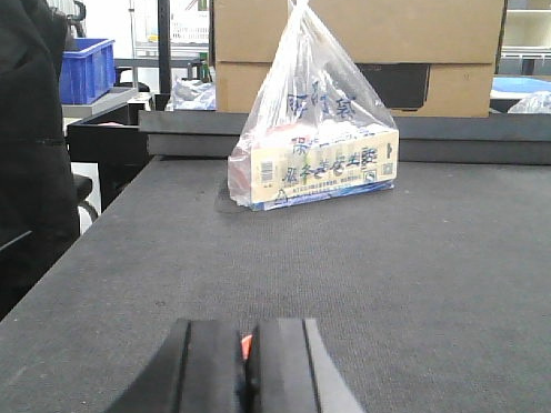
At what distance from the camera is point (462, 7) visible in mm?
867

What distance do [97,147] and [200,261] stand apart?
76.4cm

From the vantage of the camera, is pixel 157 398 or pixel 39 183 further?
pixel 39 183

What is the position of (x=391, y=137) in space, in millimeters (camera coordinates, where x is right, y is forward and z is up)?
(154, 746, 93)

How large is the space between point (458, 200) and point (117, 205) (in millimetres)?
442

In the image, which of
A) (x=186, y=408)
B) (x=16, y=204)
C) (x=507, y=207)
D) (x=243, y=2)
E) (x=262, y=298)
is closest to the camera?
(x=186, y=408)

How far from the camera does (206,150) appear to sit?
0.893 m

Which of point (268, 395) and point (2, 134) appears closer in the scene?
point (268, 395)

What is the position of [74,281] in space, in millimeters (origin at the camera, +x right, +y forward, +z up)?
(-182, 489, -68)

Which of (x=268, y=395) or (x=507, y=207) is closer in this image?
(x=268, y=395)

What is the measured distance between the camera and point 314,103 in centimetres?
70.0

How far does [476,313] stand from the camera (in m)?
0.460

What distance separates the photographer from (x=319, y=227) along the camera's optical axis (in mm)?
631

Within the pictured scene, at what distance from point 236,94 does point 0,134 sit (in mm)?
400

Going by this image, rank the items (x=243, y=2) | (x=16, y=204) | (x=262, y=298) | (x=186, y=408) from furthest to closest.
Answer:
(x=16, y=204)
(x=243, y=2)
(x=262, y=298)
(x=186, y=408)

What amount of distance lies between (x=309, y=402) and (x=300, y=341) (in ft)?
0.051

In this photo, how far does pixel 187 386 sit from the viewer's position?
0.277 ft

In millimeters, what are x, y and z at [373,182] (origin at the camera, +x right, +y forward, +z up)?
(131, 748, 32)

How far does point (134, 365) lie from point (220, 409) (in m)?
0.321

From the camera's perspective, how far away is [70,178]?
0.988 meters

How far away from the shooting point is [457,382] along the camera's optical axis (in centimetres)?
37.5

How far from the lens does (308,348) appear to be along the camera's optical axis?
0.316ft

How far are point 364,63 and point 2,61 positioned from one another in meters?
0.597
